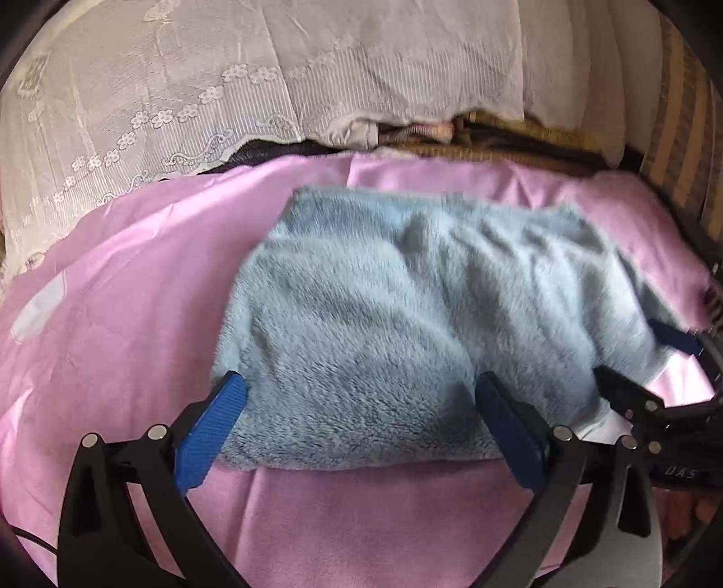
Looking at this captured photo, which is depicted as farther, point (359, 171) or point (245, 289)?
point (359, 171)

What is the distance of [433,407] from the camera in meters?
0.112

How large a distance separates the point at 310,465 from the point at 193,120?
0.602m

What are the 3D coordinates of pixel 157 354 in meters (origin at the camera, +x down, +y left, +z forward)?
(0.044, 0.153, 0.165)

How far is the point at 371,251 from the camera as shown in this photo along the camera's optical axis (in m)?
0.184

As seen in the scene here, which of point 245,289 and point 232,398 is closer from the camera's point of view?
point 232,398

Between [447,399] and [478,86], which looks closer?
[447,399]

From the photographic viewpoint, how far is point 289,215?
0.212 meters

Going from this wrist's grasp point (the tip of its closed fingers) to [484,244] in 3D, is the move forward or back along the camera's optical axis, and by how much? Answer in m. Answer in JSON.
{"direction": "forward", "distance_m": 0.054}

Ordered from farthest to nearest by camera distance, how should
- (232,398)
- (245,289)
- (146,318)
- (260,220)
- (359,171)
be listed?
1. (359,171)
2. (260,220)
3. (146,318)
4. (245,289)
5. (232,398)

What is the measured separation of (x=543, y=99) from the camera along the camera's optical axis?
373 millimetres

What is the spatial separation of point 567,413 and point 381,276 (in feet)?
0.435

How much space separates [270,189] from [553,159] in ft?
2.051

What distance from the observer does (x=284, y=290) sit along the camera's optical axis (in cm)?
15.6

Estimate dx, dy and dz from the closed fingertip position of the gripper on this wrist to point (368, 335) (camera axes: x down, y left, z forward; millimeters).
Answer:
(-15, -5, 4)

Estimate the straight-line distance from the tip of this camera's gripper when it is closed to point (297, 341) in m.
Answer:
0.033

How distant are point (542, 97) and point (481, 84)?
156 millimetres

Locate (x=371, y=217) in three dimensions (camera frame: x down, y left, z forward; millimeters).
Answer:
(-61, -9, 210)

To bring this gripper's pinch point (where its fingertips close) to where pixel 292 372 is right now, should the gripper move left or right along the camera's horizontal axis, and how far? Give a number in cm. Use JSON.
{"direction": "left", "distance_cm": 3.1}

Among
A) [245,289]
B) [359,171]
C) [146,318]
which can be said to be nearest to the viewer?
[245,289]

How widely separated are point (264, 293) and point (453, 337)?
0.351ft

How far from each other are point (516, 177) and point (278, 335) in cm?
37.9

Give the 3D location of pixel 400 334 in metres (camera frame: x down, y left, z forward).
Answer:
(0.019, -0.020, 0.133)

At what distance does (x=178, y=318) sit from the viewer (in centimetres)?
19.4

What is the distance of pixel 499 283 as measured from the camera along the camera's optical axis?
0.153m

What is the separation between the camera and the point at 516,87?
0.349 m

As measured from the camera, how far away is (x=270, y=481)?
0.366ft
